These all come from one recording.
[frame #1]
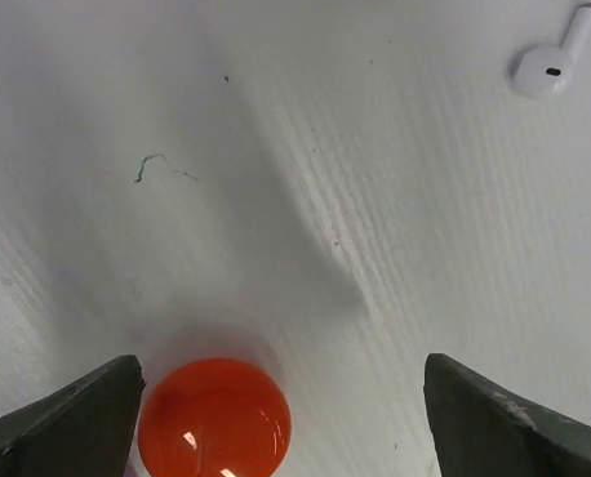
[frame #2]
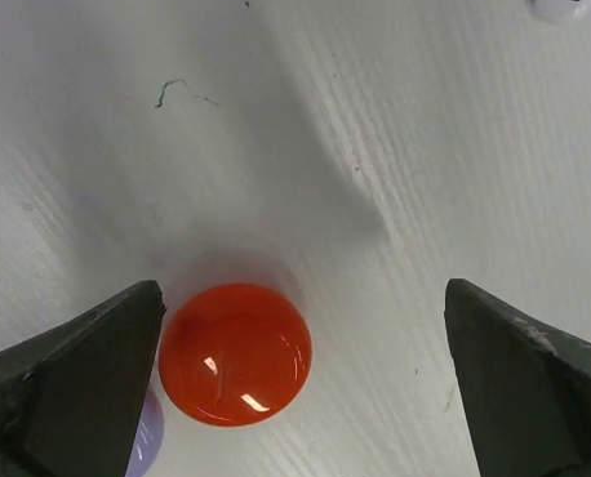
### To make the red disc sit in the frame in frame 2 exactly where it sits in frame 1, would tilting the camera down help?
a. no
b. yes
a. no

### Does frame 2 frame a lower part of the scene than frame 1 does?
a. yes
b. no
a. yes

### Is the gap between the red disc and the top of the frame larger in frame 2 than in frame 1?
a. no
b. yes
a. no

